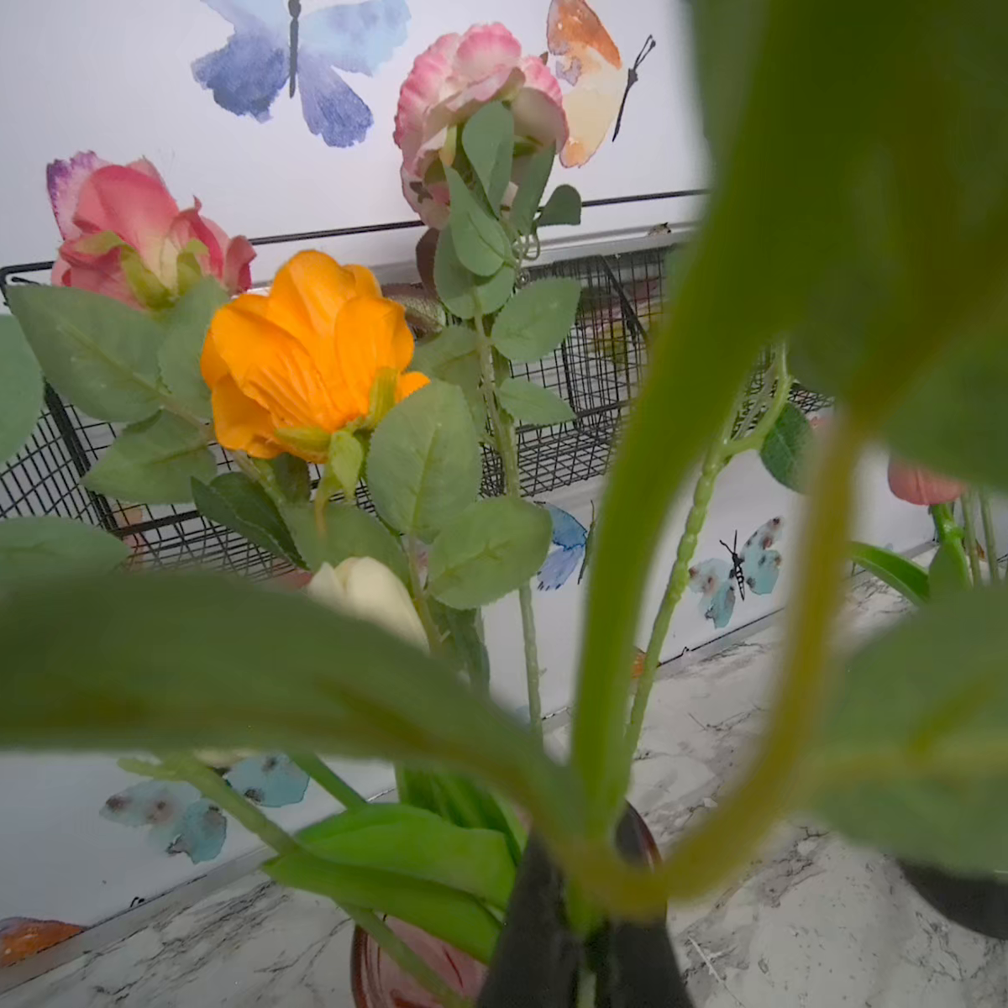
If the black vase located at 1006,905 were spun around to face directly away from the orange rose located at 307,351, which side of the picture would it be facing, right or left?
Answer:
Right
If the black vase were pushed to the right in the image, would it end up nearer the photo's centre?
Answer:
No
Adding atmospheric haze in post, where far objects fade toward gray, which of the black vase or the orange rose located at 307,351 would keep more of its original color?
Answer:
The orange rose
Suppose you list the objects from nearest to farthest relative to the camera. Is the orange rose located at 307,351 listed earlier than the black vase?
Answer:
Yes
